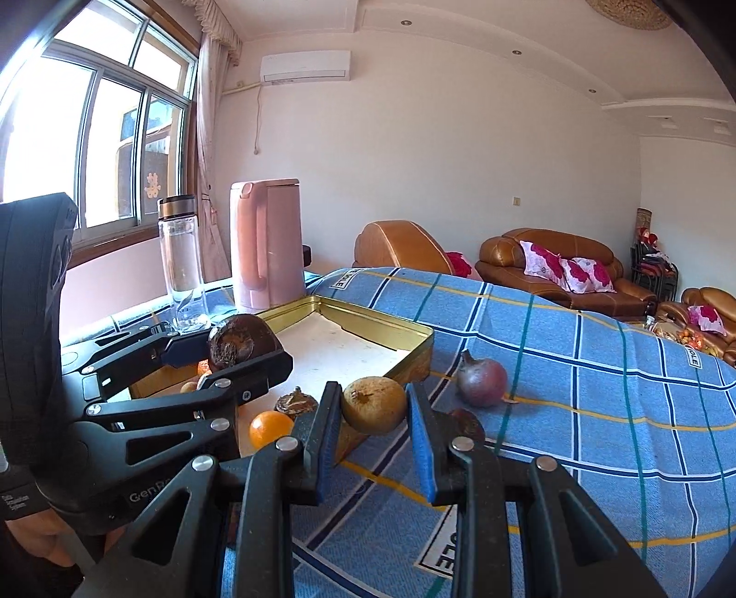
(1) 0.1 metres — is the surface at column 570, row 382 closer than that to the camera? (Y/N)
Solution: N
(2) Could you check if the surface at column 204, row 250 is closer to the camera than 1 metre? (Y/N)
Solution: N
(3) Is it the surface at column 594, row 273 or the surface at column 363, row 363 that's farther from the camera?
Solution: The surface at column 594, row 273
